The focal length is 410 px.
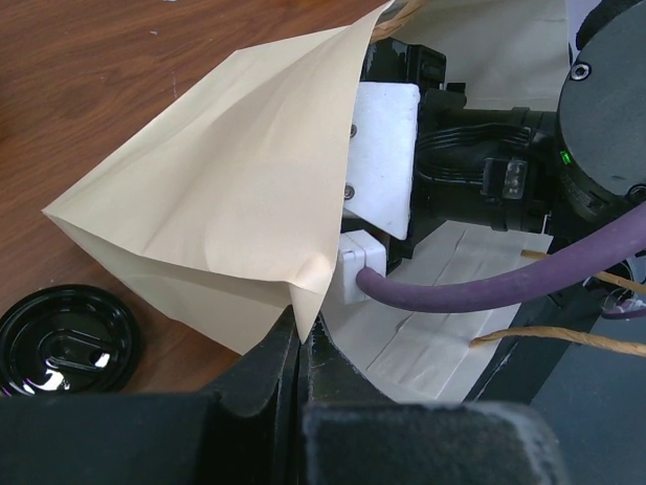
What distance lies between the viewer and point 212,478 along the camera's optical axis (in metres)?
0.038

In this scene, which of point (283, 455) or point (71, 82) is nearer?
point (283, 455)

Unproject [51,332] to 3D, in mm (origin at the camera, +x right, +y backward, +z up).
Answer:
(-193, -289, -64)

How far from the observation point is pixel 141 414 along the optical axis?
33 millimetres

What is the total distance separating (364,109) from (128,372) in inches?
10.27

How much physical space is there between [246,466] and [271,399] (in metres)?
0.019

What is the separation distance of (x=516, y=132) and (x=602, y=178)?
7.0 centimetres

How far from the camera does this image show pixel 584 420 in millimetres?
434

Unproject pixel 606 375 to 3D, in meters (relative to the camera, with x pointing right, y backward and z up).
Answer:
(0.329, -0.463, -0.154)

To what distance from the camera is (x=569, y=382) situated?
44.4 cm

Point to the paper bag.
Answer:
(227, 193)

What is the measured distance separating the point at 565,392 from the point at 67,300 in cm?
49.0

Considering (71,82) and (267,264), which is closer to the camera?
(267,264)

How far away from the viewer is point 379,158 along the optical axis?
5.45 inches

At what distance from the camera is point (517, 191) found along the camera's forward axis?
16.8 cm

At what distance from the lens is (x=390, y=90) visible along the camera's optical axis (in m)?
0.140

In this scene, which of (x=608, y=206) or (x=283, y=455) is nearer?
(x=283, y=455)

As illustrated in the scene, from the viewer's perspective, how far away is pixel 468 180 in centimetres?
18.1
